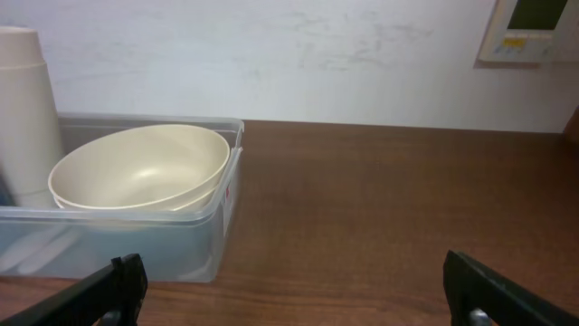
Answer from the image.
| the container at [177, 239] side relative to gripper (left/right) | Left. |
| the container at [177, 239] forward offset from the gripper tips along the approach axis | 12 centimetres. |
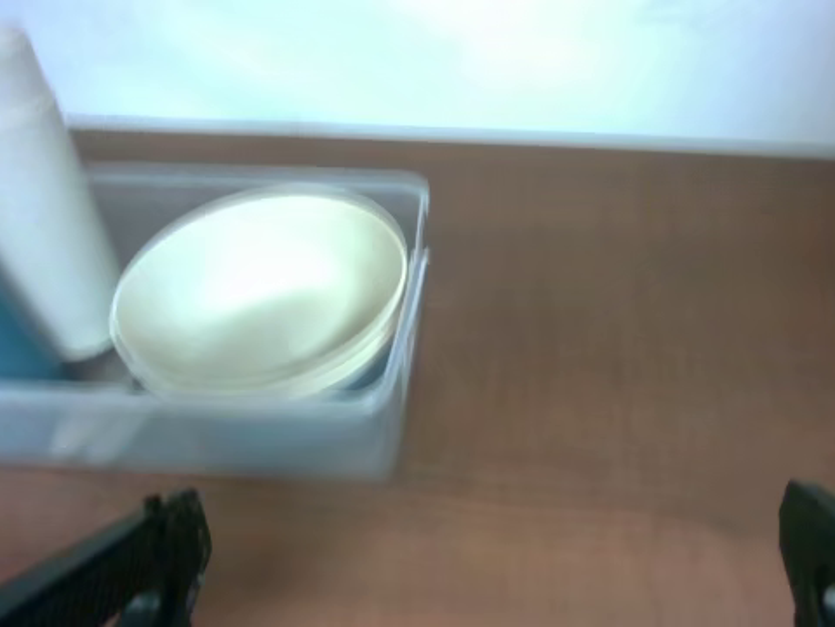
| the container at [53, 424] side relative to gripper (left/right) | Left. |
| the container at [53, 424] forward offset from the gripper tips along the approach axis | 18 centimetres. |
